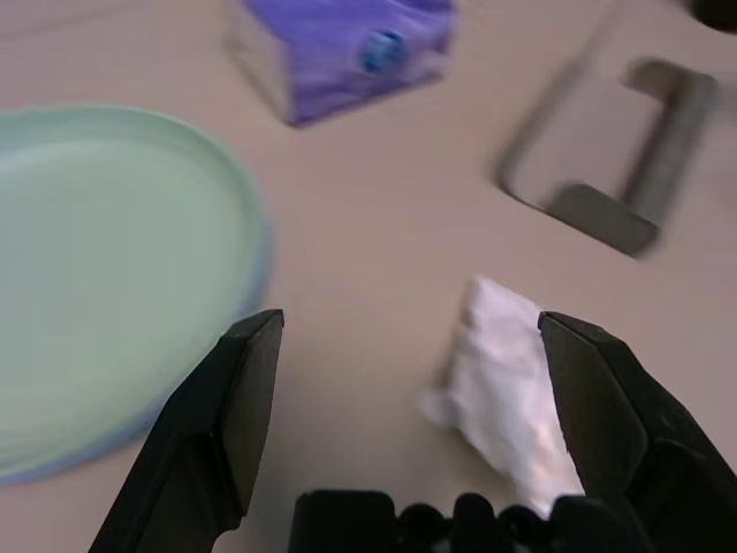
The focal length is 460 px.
Between point (696, 406) and point (673, 164), the one that lies farther from the camera is point (673, 164).
Point (173, 33) appears at a camera distance of 0.32 m.
The distance from the camera to point (145, 375) is 0.18 m.
Looking through the camera, point (620, 280) is about 0.23 m away.
From where the picture was taken, point (118, 21) is about 0.33 m away.
Measured from the camera, point (409, 289) is 0.22 m away.
